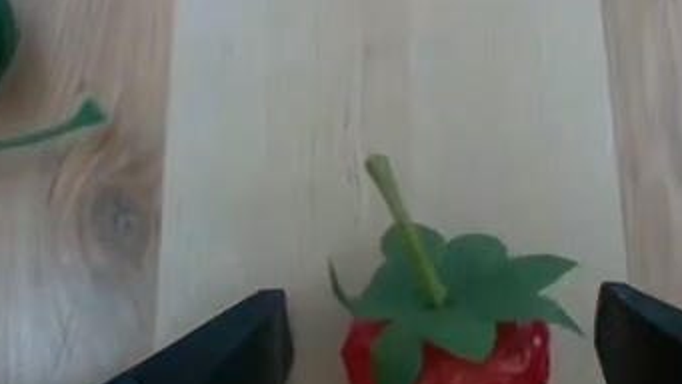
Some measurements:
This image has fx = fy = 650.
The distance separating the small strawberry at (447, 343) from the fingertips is 2.0 cm.
